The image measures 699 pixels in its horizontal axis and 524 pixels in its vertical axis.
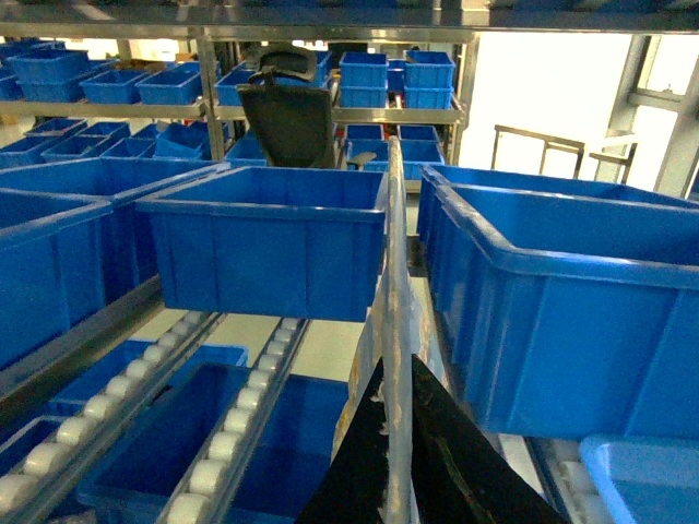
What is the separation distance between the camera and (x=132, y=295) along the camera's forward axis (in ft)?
1.985

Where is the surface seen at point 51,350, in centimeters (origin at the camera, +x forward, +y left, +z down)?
(46.2, 32.7, 8.7)

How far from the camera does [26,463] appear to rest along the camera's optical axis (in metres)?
0.385

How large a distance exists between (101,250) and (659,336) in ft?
1.992

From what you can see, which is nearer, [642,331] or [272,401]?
[642,331]

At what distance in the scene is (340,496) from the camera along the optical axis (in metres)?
0.060

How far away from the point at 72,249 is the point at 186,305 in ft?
0.552

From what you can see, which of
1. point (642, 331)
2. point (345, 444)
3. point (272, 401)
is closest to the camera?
point (345, 444)

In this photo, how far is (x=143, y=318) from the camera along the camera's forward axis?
60.9 cm

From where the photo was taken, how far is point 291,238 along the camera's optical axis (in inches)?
22.87

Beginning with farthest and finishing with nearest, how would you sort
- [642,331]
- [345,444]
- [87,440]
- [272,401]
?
1. [272,401]
2. [87,440]
3. [642,331]
4. [345,444]

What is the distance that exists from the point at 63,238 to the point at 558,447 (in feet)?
1.816

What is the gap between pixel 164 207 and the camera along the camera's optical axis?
0.583m

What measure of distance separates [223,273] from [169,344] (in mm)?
117

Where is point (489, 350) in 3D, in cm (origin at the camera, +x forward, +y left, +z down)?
(34.8, -10.1, 6.5)

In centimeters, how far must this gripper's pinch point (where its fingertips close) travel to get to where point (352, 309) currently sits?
52.2

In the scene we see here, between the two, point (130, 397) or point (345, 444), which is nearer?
point (345, 444)

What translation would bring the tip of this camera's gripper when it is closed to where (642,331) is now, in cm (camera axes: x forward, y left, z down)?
(22.3, -19.8, 2.4)

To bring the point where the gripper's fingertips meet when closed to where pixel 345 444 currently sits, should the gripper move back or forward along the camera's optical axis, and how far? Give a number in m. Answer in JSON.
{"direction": "back", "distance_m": 0.032}

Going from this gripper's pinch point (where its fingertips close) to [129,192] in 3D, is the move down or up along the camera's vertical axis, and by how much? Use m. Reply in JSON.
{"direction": "up", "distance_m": 0.133}

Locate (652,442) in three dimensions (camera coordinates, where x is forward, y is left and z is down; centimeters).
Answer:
(35.6, -23.6, 14.2)

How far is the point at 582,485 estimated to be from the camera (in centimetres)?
34.5

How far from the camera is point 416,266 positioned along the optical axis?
75.2cm

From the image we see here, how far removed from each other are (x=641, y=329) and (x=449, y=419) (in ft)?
1.030

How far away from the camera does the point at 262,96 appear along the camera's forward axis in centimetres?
175.9

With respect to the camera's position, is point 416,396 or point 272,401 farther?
point 272,401

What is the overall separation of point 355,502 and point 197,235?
1.912 ft
